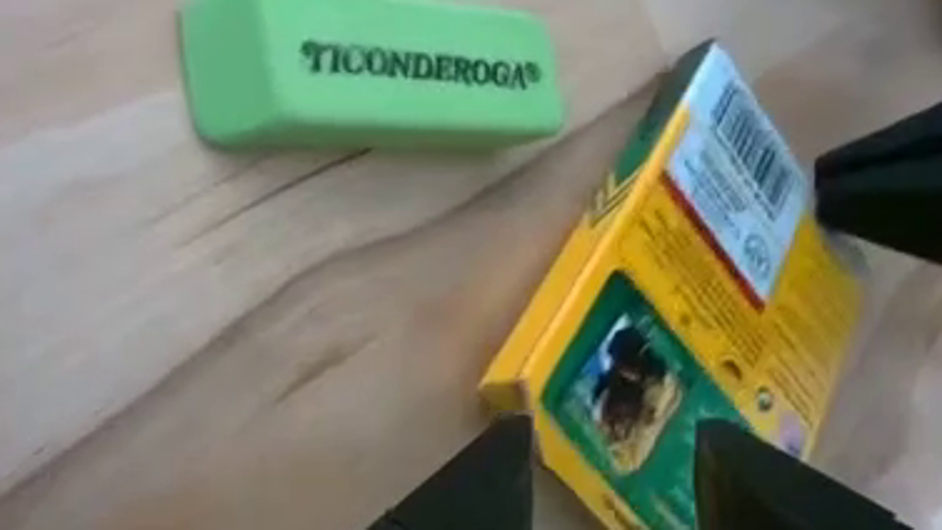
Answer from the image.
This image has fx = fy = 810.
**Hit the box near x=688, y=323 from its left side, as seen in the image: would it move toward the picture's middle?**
no

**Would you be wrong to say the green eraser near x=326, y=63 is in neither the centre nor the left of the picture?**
yes

